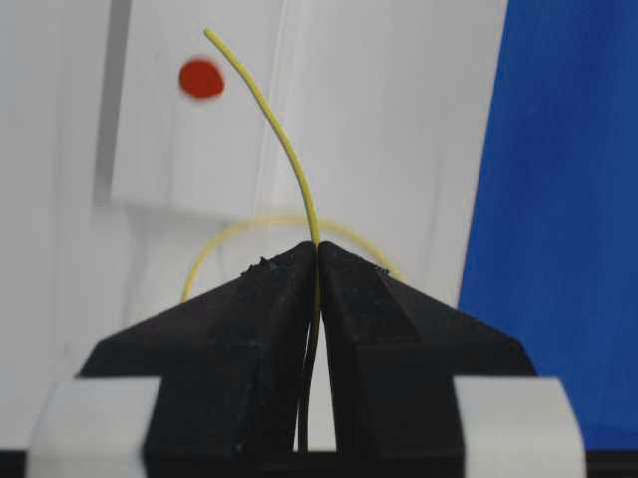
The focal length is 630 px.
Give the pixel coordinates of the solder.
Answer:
(287, 147)

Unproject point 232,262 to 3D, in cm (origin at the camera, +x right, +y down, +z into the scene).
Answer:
(-3.1, 1.1, 26.1)

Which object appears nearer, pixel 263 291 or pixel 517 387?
pixel 517 387

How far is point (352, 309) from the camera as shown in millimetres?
98

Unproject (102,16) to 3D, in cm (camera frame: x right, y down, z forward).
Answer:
(-8.0, -8.5, 24.7)

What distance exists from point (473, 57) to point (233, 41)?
97 mm

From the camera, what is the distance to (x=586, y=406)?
0.278 m

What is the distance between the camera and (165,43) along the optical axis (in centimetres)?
23.3

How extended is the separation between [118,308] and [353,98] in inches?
5.09

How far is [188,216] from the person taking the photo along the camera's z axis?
0.258m

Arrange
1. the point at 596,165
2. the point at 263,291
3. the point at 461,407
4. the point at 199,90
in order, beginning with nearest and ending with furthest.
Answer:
the point at 461,407, the point at 263,291, the point at 199,90, the point at 596,165

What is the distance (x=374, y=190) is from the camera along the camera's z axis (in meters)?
0.260

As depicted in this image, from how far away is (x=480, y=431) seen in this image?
64 millimetres

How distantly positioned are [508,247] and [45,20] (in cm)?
20.9

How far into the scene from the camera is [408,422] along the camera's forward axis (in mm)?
66

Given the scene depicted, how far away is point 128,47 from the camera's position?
234 mm
